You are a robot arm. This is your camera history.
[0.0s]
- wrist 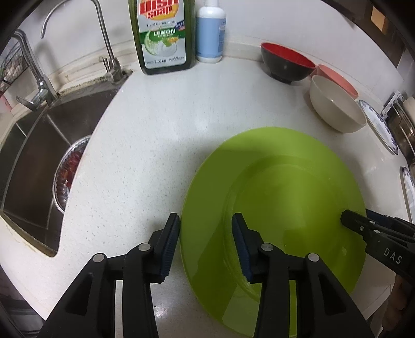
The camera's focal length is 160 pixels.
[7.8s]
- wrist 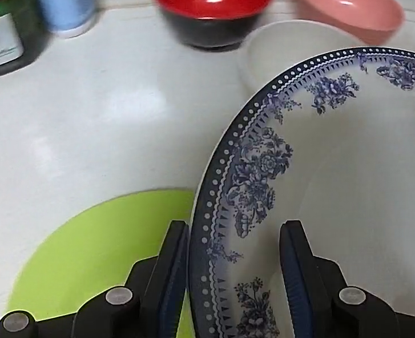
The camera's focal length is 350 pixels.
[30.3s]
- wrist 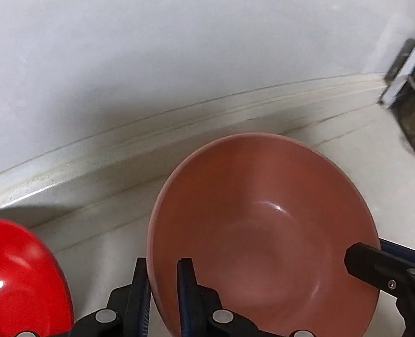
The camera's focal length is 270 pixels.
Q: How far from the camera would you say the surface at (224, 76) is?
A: 0.195 m
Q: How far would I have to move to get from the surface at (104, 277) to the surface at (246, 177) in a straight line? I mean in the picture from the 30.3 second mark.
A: 0.125 m
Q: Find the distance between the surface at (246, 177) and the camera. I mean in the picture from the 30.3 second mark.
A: 0.158 m
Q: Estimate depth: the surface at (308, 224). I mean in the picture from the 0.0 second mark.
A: 0.128 m
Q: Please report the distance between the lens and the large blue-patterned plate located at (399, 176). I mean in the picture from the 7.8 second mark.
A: 0.156 m
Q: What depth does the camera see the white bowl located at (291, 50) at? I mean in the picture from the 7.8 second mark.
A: 0.304 m
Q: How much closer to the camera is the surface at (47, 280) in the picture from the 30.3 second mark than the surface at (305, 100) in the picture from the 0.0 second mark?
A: 0.099 m
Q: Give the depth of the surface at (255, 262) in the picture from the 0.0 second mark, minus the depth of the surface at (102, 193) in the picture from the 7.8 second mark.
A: -0.185 m
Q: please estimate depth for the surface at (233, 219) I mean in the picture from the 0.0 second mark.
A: 0.109 m
